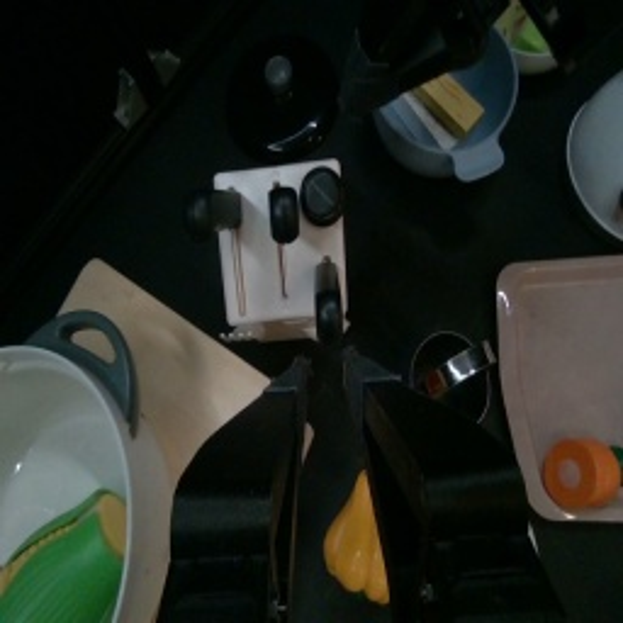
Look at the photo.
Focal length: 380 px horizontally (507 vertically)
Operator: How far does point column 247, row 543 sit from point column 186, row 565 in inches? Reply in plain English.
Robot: Taking depth into account, point column 186, row 565 and point column 247, row 543 are 0.5in apart.
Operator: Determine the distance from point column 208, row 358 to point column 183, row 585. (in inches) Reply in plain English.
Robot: The Euclidean distance from point column 208, row 358 to point column 183, row 585 measures 6.3in.
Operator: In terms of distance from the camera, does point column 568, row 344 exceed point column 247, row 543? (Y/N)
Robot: Y
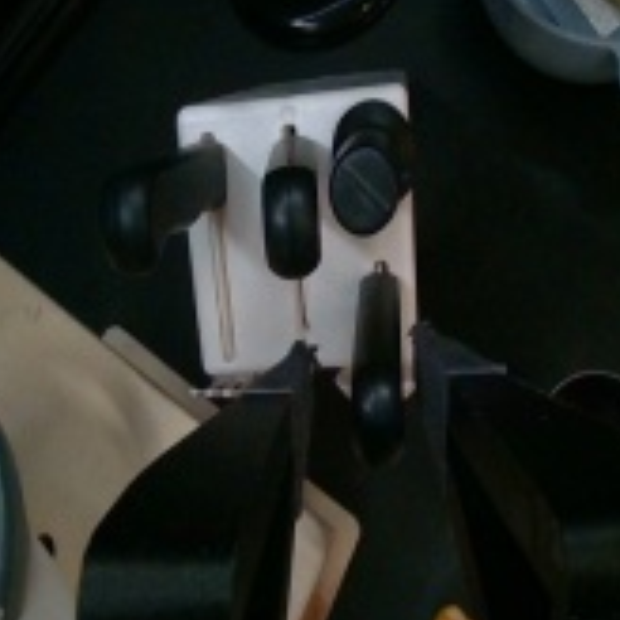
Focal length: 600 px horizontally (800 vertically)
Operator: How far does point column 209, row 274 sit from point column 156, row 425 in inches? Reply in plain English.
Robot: Taking depth into account, point column 156, row 425 and point column 209, row 274 are 1.6in apart.
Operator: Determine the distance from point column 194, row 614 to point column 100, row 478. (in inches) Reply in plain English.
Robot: The Euclidean distance from point column 194, row 614 to point column 100, row 478 measures 5.2in.
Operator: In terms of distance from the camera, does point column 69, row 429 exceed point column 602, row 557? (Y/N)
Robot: Y
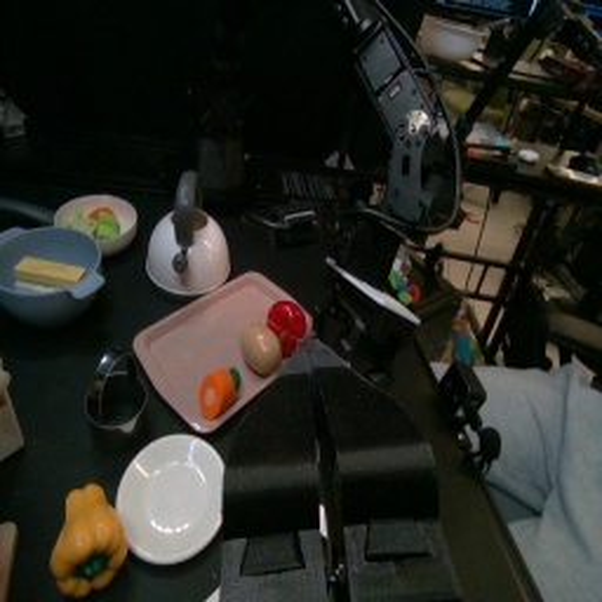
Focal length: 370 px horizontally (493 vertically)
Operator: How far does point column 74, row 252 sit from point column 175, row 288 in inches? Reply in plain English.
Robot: Taking depth into account, point column 175, row 288 and point column 74, row 252 are 5.2in apart.
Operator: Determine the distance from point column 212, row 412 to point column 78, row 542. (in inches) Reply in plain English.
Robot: The Euclidean distance from point column 212, row 412 to point column 78, row 542 measures 5.8in.
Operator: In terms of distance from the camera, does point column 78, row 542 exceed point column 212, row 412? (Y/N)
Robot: N
